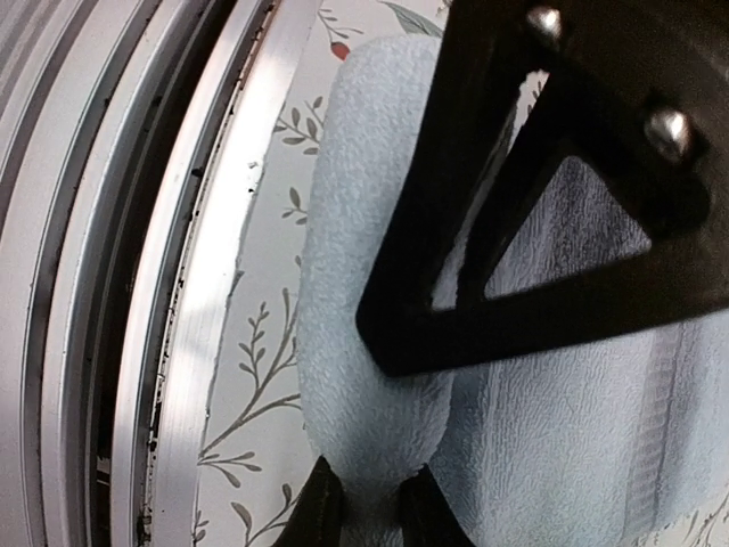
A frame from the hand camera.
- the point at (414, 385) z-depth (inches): 3
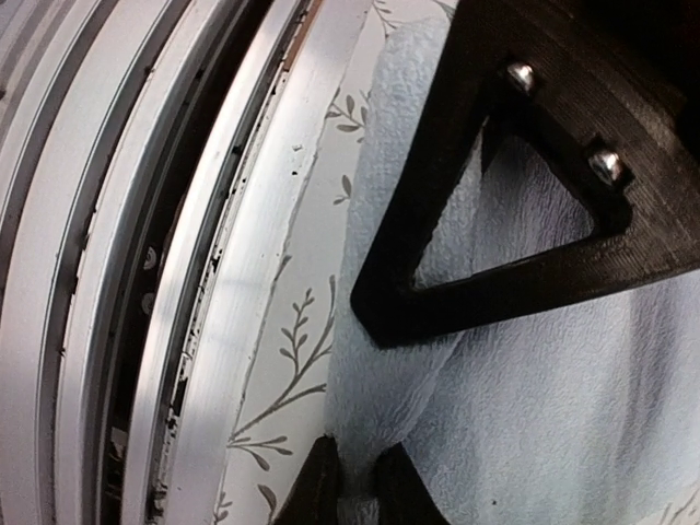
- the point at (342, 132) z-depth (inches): 4
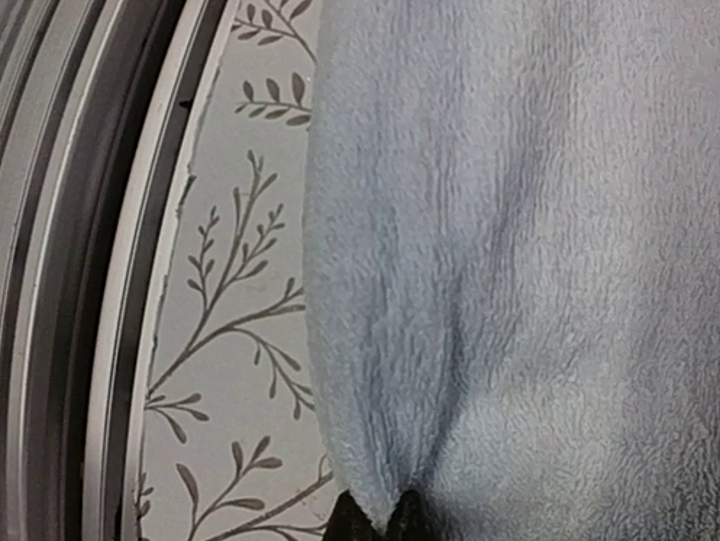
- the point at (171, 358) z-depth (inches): 5
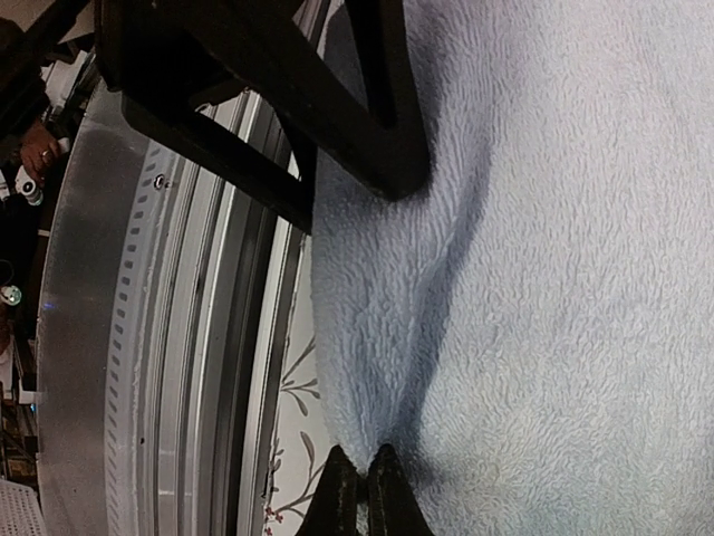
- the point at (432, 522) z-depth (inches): 3
